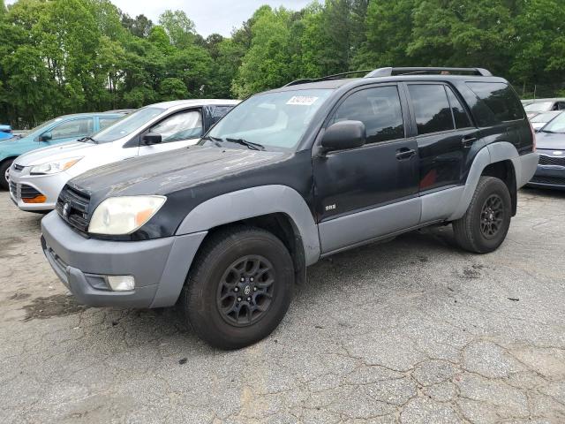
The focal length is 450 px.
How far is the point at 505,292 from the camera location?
3.68 m

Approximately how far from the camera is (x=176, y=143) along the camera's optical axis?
6297 mm

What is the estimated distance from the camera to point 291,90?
3965 millimetres

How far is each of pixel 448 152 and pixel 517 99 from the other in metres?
1.43

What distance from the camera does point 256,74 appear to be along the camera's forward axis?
5491 centimetres

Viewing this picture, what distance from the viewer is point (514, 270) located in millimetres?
4148

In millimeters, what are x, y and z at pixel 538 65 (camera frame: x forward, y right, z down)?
(29547, 16954, -9692)

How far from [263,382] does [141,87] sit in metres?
47.9

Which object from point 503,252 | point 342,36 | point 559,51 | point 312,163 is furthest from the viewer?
point 342,36

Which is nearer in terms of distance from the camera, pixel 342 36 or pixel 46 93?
pixel 46 93

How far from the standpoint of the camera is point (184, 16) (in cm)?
7250

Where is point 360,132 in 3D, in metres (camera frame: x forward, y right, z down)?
(3.14, 0.55, -0.56)

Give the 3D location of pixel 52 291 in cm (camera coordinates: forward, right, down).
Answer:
(404, -208, 72)

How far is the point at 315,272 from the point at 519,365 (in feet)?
6.53

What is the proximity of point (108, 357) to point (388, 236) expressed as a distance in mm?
2341

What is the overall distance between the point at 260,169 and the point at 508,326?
6.73ft

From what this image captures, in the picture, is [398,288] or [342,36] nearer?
[398,288]

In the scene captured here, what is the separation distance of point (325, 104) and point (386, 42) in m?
40.3

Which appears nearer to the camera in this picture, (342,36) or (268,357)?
(268,357)

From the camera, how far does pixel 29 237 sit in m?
5.90

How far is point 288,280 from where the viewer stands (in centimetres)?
306

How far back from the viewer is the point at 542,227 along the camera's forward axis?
18.4 ft

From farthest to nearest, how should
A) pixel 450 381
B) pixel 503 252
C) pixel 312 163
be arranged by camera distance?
pixel 503 252 → pixel 312 163 → pixel 450 381
